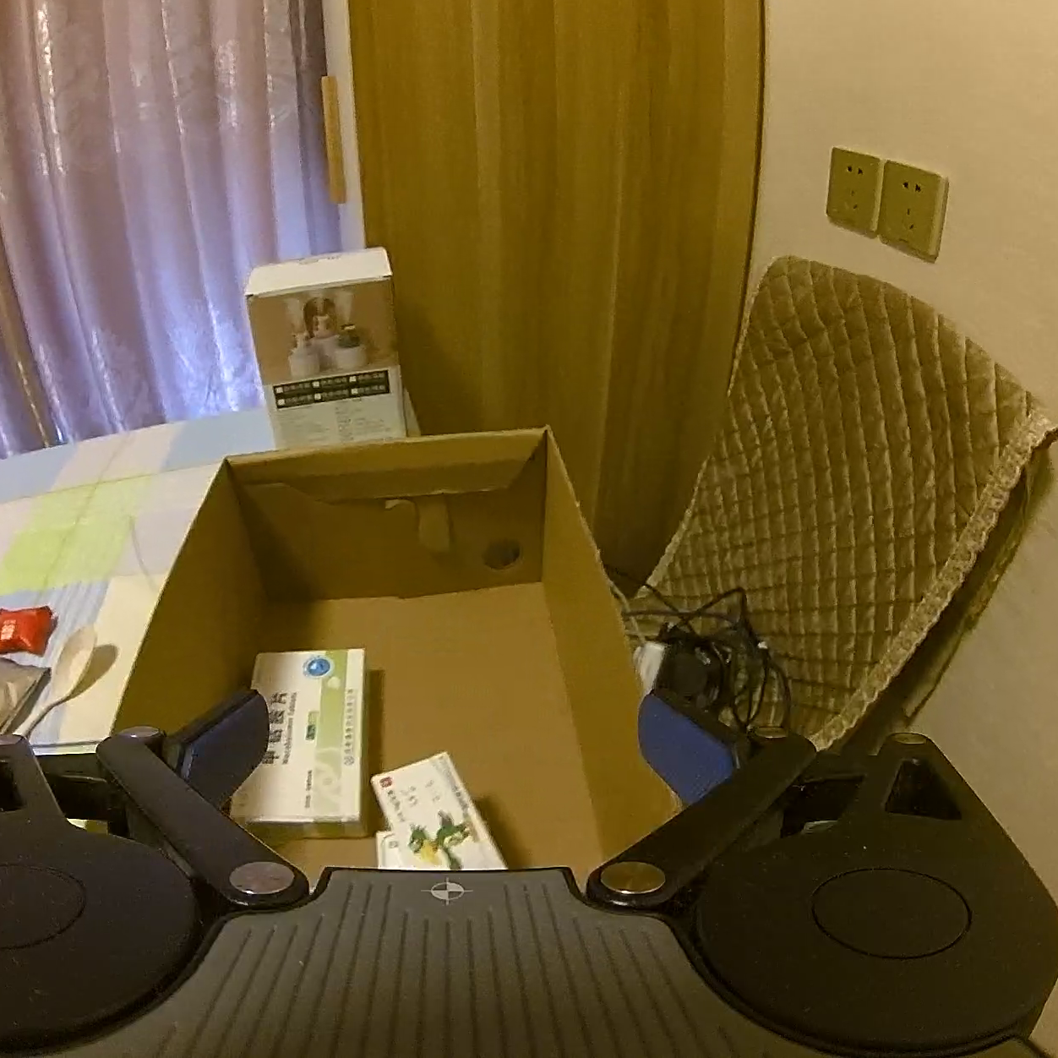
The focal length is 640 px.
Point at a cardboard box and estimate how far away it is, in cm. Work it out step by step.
Pixel: (323, 327)
Edges: (256, 357), (396, 342)
Size in the image = √((396 - 256)² + (357 - 342)²) = 141 px
True size ≈ 12.9 cm
Depth = focal length · true size / size in the image = 640 · 12.9 / 141 = 58.6 cm
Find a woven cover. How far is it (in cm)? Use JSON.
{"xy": [872, 449], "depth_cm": 51.4}
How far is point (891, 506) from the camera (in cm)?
49.2
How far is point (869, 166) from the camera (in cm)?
46.6
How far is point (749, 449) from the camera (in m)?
0.71
